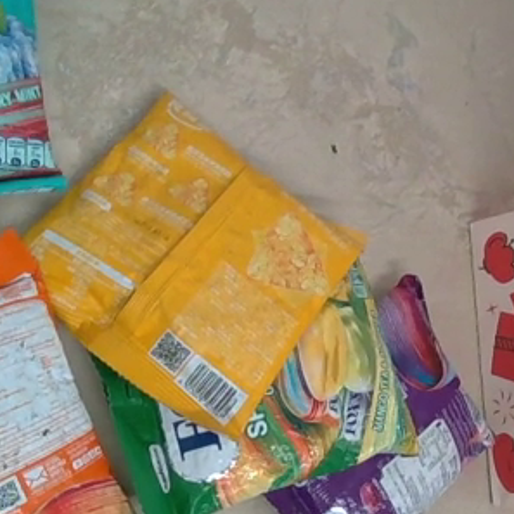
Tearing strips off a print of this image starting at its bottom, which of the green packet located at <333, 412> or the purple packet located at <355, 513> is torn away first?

the purple packet

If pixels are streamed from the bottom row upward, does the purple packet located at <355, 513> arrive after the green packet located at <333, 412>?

no

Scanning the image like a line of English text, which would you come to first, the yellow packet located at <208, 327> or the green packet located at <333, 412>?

the yellow packet

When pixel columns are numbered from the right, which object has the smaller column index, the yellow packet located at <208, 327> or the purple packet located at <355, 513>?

the purple packet

